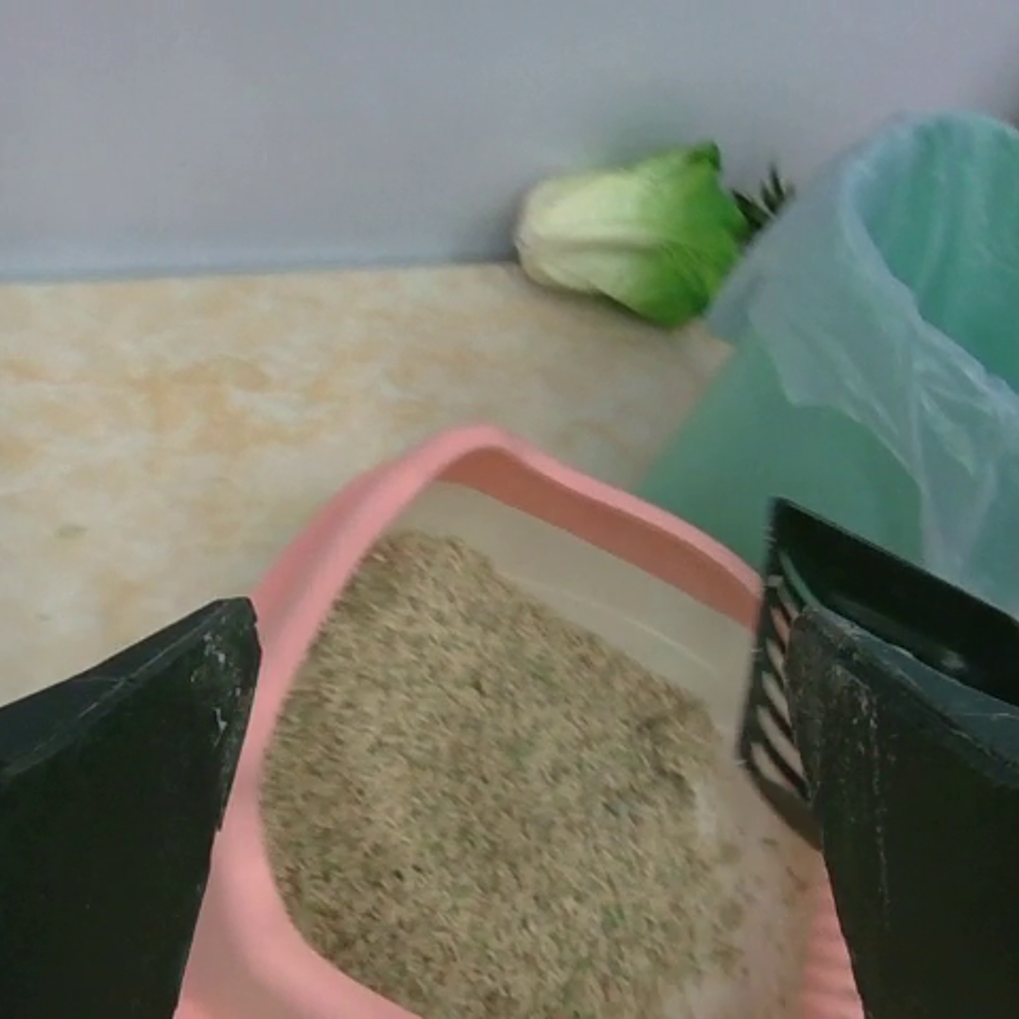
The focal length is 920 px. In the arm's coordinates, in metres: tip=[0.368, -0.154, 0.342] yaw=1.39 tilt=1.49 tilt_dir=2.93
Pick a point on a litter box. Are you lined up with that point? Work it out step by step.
Litter box: pixel (599, 553)
Spot straight below the gripper: (284, 955)
Gap right in the image ≈ 0.128 m
Gap up in the image ≈ 0.186 m
Image right, in the arm's axes = (cos(yaw), sin(yaw)) = (cos(1.39), sin(1.39)) = (0.180, 0.984)
Image up, in the arm's axes = (-sin(yaw), cos(yaw)) = (-0.984, 0.180)
Move = gap right × image right + gap up × image up = 0.128 × (0.180, 0.984) + 0.186 × (-0.984, 0.180) = (-0.160, 0.159) m
New position = tip + move = (0.368, -0.154) + (-0.160, 0.159) = (0.208, 0.005) m
Length of the move = √((-0.160)² + 0.159²) = 0.226 m
Lined up (within 0.02 m)? 0.226 ≥ 0.02, so no
